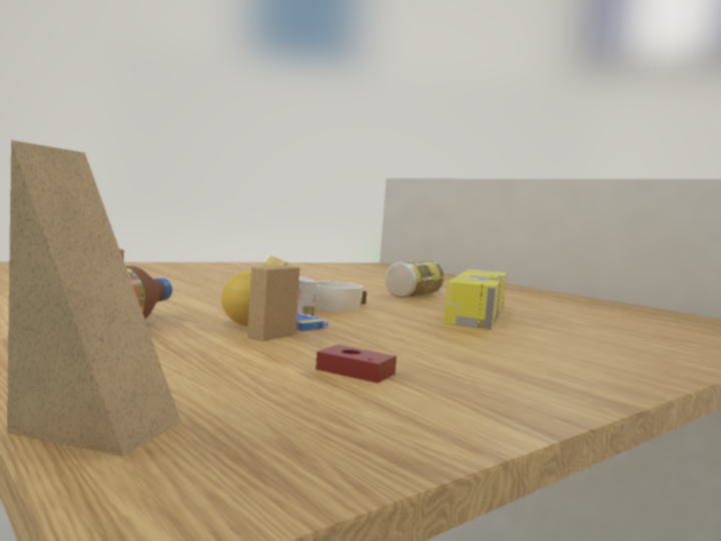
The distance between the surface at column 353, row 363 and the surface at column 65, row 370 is 0.249 m.
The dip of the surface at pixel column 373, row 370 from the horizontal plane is 89°.
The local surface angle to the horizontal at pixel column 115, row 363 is 65°.
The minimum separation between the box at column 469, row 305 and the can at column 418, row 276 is 0.067 m.
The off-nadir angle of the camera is 84°.
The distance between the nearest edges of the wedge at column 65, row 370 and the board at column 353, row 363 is 0.170 m.
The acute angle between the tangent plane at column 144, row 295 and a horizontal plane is 81°.
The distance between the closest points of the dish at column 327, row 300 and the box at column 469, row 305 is 0.132 m.
